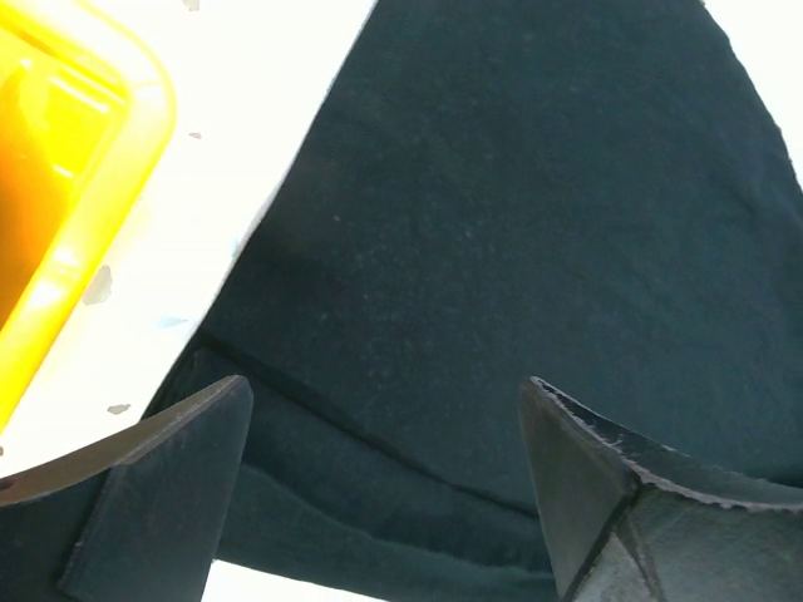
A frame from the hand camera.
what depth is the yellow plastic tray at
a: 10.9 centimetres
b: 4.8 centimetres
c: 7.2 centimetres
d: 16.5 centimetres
d
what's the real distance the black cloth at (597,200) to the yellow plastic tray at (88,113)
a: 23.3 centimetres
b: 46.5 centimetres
a
